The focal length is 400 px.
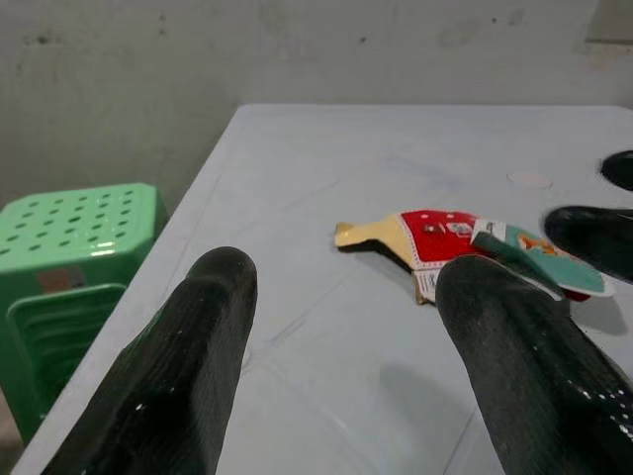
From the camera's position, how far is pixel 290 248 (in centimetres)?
32.1

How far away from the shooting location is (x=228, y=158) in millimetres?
508

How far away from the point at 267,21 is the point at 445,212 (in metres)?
0.65

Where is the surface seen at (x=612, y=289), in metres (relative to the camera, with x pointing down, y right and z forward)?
(0.031, 0.174, 0.237)

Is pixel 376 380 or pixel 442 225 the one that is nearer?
pixel 376 380

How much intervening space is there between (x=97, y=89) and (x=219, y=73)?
0.25 metres

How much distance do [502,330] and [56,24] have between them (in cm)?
98.1

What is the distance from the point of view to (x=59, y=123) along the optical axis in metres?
0.82

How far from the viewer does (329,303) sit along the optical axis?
0.27m

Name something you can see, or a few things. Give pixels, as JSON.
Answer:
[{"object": "wrapper", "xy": [466, 247]}]

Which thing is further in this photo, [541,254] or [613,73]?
[613,73]

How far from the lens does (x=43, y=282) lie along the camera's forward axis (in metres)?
0.56

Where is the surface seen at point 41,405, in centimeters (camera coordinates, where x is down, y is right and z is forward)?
(27.6, -45.7, 65.7)

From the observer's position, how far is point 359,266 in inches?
11.85

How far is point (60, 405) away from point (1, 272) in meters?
0.46

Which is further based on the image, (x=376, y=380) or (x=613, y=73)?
(x=613, y=73)

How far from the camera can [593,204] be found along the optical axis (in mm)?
403

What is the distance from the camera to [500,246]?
0.27 metres
